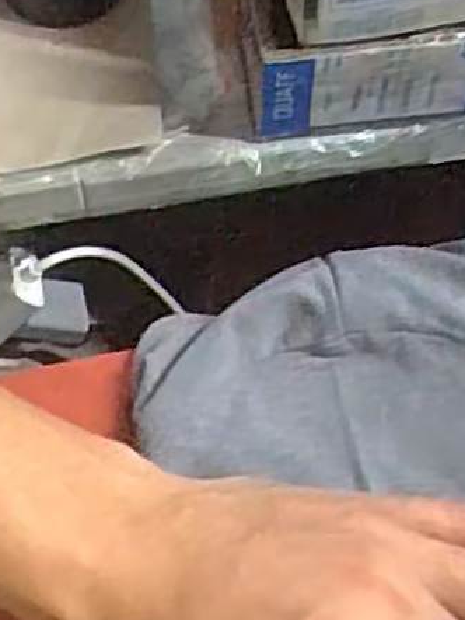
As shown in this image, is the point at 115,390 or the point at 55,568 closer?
the point at 55,568

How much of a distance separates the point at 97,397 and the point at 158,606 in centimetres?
9.7

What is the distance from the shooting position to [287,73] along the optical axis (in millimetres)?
492

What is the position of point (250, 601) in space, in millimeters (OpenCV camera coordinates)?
(5, 75, 256)

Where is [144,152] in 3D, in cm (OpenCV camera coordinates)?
(-5.1, -9.2, 54.5)

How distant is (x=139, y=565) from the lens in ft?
0.886

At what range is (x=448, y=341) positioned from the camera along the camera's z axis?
0.342m

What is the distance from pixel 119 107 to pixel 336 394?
11.18 inches

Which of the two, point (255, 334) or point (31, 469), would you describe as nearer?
point (31, 469)

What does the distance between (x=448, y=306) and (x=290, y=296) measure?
0.057 meters

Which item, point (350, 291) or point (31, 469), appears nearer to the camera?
point (31, 469)

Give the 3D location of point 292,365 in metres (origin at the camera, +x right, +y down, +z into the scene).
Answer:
(0.022, 0.020, 0.349)

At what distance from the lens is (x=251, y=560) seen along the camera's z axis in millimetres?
264

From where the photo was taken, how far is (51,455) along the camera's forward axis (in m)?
0.280

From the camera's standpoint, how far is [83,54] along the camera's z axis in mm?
582

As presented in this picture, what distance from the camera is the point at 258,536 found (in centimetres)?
27.2

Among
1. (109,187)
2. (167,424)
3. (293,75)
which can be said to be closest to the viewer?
(167,424)

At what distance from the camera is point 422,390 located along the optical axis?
1.119 feet

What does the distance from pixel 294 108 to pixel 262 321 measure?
0.707 ft

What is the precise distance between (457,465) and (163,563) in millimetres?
114

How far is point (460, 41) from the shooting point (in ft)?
1.604

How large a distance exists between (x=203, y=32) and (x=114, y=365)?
300 millimetres

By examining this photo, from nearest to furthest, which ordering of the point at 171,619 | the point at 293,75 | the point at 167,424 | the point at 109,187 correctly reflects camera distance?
1. the point at 171,619
2. the point at 167,424
3. the point at 293,75
4. the point at 109,187
